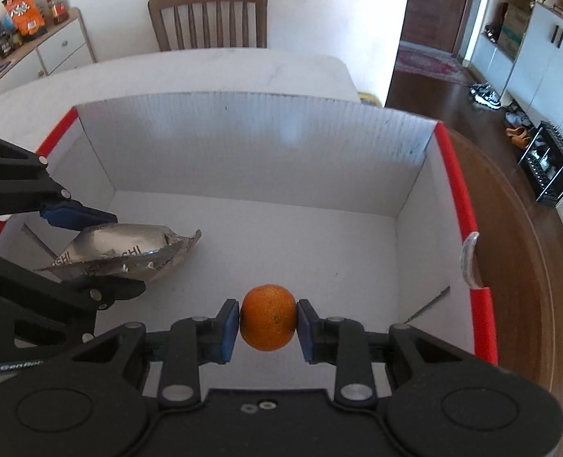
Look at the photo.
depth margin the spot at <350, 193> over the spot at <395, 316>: 0.03 metres
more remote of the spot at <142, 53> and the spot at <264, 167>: the spot at <142, 53>
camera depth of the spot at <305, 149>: 0.21 metres
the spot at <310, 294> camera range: 0.22 metres
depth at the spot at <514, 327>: 0.20 metres
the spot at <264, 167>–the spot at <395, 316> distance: 0.15 metres
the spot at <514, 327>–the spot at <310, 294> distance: 0.19 metres
